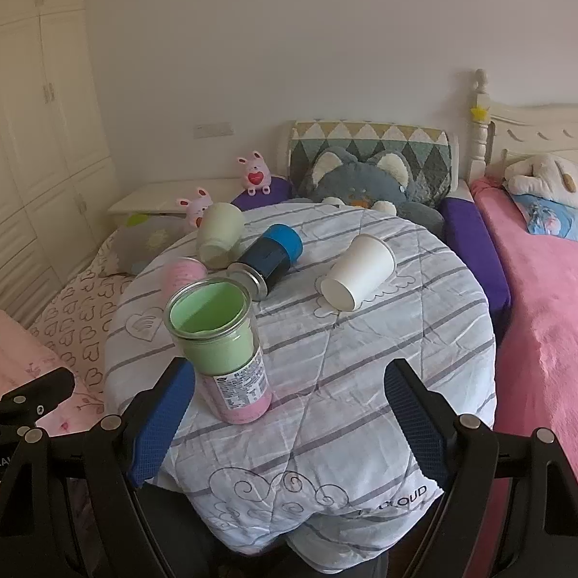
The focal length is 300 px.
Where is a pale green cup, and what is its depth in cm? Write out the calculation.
Pixel: (209, 315)
Edge pixels: (169, 331), (251, 323)
Apparent size = sqrt((251 - 169)**2 + (331 - 323)**2) = 82 px
Physical size ~ 5.9 cm
Distance from the camera = focal length * physical size / apparent size = 300 * 5.9 / 82 = 21.6 cm
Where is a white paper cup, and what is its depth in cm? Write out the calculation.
Pixel: (366, 263)
Edge pixels: (327, 301), (385, 244)
Apparent size = sqrt((385 - 327)**2 + (301 - 244)**2) = 81 px
Physical size ~ 10.5 cm
Distance from the camera = focal length * physical size / apparent size = 300 * 10.5 / 81 = 38.9 cm
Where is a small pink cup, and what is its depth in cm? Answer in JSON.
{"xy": [182, 271], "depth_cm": 38.1}
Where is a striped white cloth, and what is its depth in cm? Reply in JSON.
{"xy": [324, 471], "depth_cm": 21.8}
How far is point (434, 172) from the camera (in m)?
0.98
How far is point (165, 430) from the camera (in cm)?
8.6
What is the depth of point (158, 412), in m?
0.08
